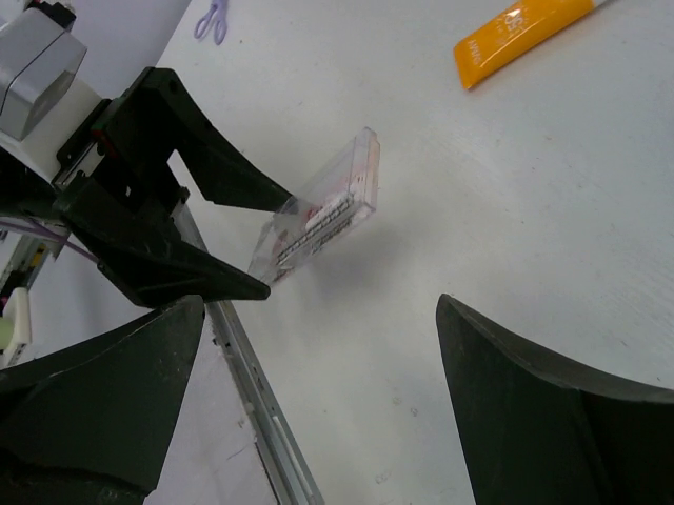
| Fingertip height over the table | 16 cm |
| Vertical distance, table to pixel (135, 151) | 18 cm |
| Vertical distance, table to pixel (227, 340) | 0 cm |
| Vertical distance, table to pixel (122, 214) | 19 cm |
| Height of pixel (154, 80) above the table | 18 cm |
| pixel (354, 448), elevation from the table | 0 cm |
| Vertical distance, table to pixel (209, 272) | 14 cm |
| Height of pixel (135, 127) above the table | 18 cm |
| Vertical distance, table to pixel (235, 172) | 12 cm |
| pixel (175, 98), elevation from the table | 17 cm |
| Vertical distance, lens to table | 27 cm |
